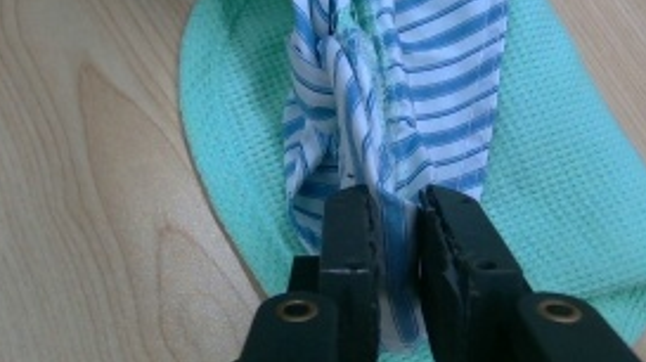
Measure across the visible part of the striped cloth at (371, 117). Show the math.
Real span ≈ 6.2 cm
Edges: (283, 138), (498, 87)
Apparent span = √((498 - 283)² + (138 - 87)²) = 221 px
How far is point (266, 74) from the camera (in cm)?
15.9
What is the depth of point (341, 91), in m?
0.098
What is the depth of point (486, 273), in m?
0.074
